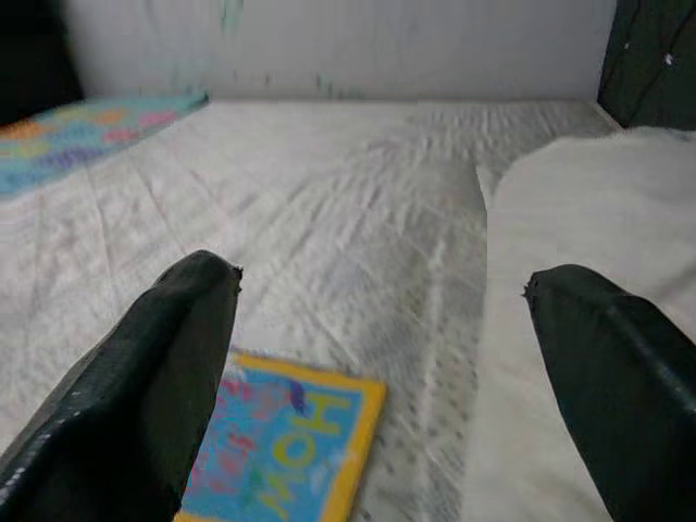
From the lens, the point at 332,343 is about 46.1 cm away.
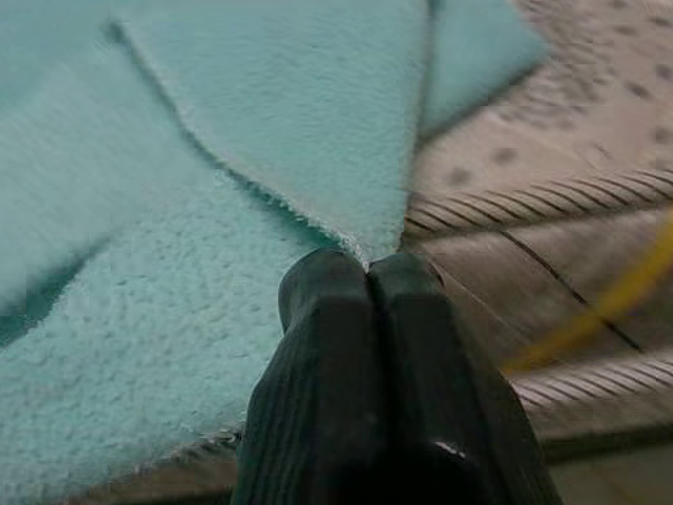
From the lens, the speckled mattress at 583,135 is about 15.7 cm away.
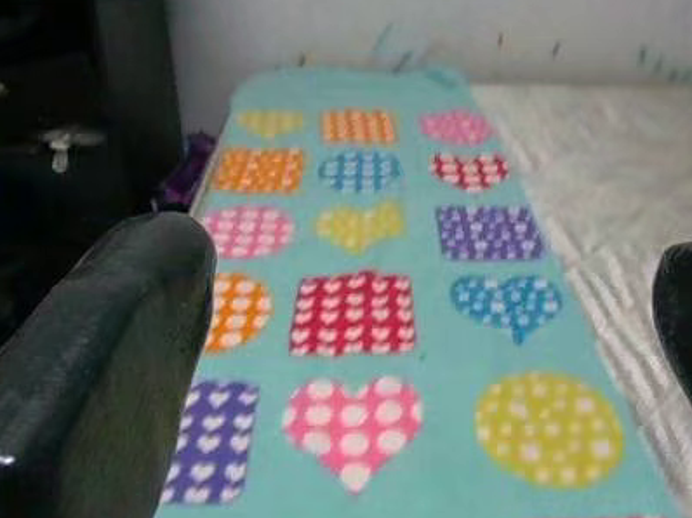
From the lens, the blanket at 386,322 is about 75.0 cm away.
